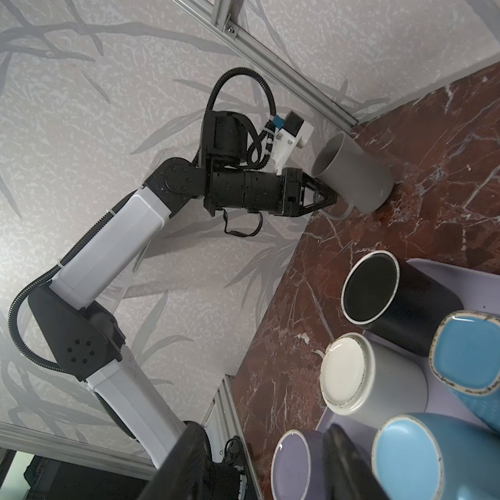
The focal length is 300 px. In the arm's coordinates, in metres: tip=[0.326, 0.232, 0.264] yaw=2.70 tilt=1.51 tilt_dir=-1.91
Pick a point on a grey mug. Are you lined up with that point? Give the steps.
Grey mug: at (354, 174)
Going straight down, the gripper lands: right of the image
Error right in the image ≈ 0.039 m (as if seen from straight overhead; perspective puts the point's pixel left of the landing spot)
Error up in the image ≈ 0.411 m
Image right, in the arm's axes = (cos(yaw), sin(yaw)) = (cos(2.70), sin(2.70)) = (-0.904, 0.427)
Image up, in the arm's axes = (-sin(yaw), cos(yaw)) = (-0.427, -0.904)
Move = error right * image right + error up * image up = 0.039 * (-0.904, 0.427) + 0.411 * (-0.427, -0.904) = (-0.211, -0.355) m
New position = tip + move = (0.326, 0.232) + (-0.211, -0.355) = (0.115, -0.123) m
Length of the move = sqrt((-0.211)^2 + (-0.355)^2) = 0.413 m
Lined up (within 0.02 m)? 0.413 >= 0.02, so no
